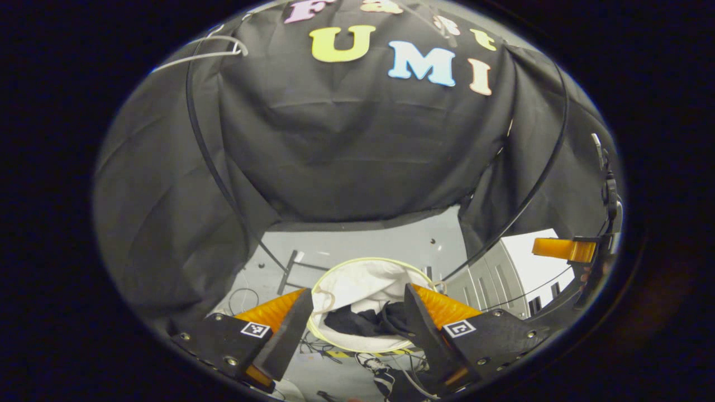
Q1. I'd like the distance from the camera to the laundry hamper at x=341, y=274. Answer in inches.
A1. Around 24.3 inches.

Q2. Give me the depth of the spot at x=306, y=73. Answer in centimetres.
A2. Maybe 58.9 centimetres.

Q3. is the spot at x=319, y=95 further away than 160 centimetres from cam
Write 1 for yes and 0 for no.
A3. 0

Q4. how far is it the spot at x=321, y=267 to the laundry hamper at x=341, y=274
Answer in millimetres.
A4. The distance is about 438 millimetres.

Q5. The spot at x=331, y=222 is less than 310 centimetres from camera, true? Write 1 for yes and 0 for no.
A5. 1

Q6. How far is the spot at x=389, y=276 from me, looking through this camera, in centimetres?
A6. It's about 63.1 centimetres away.

